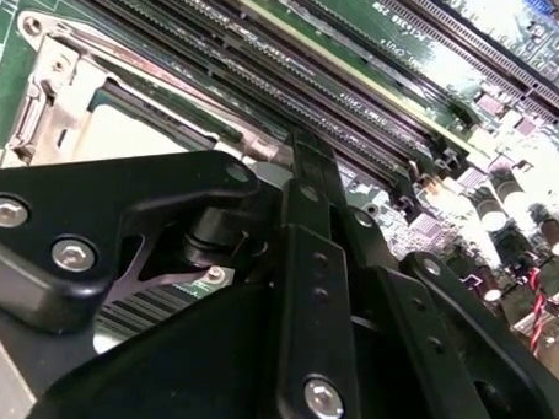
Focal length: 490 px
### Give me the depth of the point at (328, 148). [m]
0.153

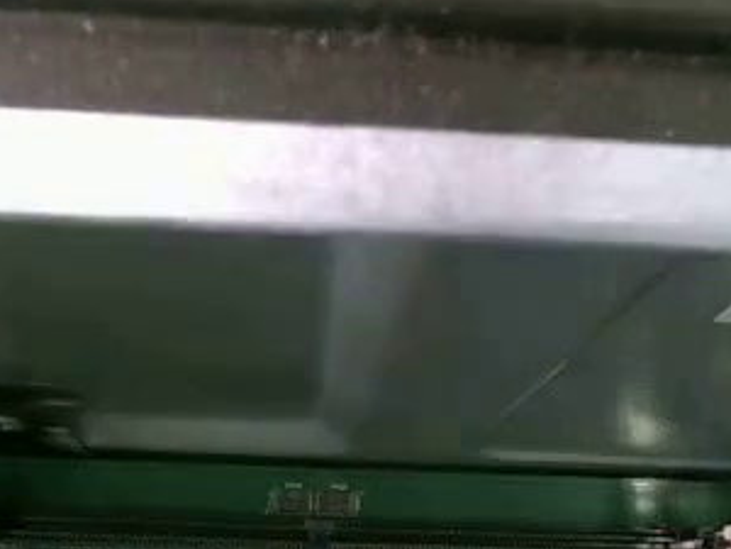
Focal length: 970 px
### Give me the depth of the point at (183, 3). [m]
0.045

